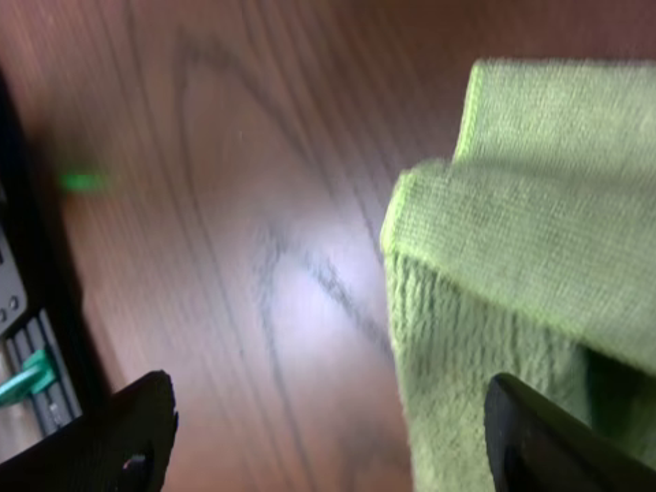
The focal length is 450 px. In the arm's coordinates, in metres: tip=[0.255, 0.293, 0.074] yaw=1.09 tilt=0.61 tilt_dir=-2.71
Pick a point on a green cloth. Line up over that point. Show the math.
Green cloth: at (573, 241)
Spot straight below the gripper: (435, 321)
Error right in the image ≈ 0.046 m
Error up in the image ≈ 0.035 m
Image right, in the arm's axes = (cos(yaw), sin(yaw)) = (cos(1.09), sin(1.09)) = (0.462, 0.887)
Image up, in the arm's axes = (-sin(yaw), cos(yaw)) = (-0.887, 0.462)
Move = error right * image right + error up * image up = 0.046 * (0.462, 0.887) + 0.035 * (-0.887, 0.462) = (-0.010, 0.057) m
Goal = tip + move = (0.255, 0.293) + (-0.010, 0.057) = (0.245, 0.350) m
Distance to move = sqrt((-0.010)^2 + 0.057^2) = 0.058 m
Lined up before moving (within 0.02 m)? 0.058 >= 0.02, so no
